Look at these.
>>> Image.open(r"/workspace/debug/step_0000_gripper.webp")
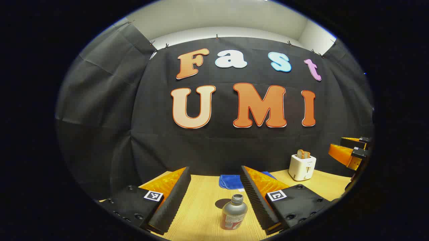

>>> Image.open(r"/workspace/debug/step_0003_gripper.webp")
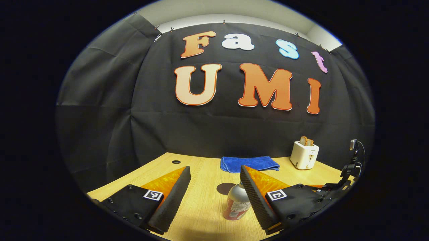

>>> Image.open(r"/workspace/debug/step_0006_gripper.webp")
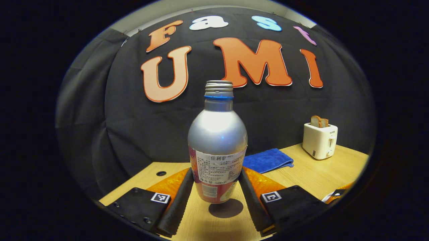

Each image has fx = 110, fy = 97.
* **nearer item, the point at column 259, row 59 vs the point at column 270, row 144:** The point at column 259, row 59
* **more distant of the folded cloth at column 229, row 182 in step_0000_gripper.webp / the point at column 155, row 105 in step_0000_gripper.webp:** The point at column 155, row 105 in step_0000_gripper.webp
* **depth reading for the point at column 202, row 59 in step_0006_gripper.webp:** 39.2 cm
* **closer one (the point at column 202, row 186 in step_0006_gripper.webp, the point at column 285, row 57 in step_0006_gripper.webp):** The point at column 202, row 186 in step_0006_gripper.webp
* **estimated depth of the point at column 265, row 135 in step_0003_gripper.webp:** 59.9 cm
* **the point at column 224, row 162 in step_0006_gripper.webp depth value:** 9.1 cm
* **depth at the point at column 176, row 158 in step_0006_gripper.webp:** 50.0 cm
